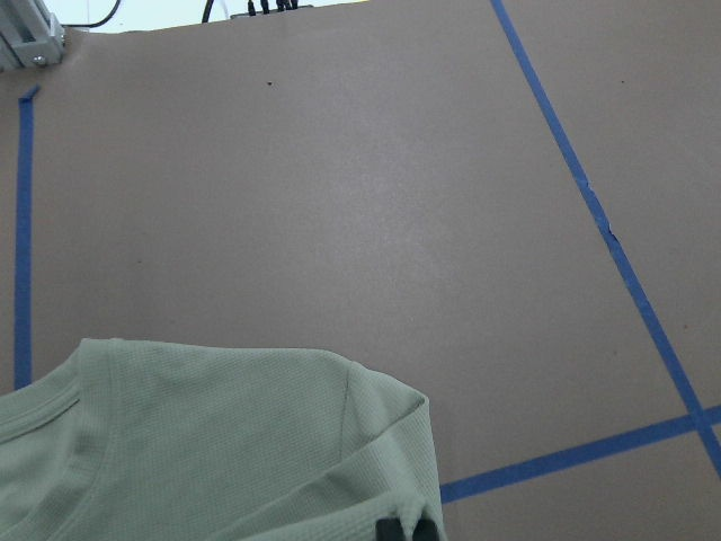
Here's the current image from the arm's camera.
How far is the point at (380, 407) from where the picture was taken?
It's 31.4 cm away.
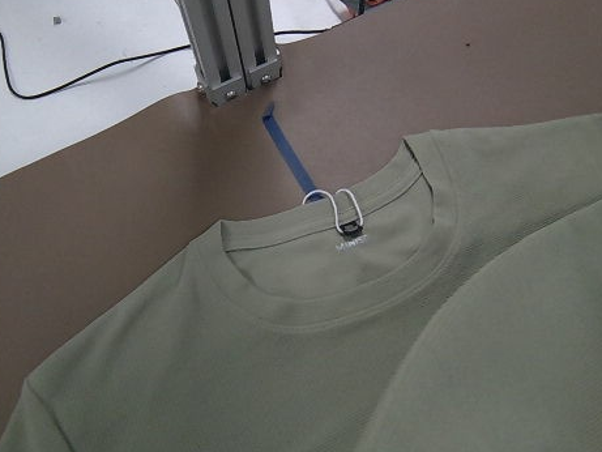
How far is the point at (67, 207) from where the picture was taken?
It's 47.0 cm away.
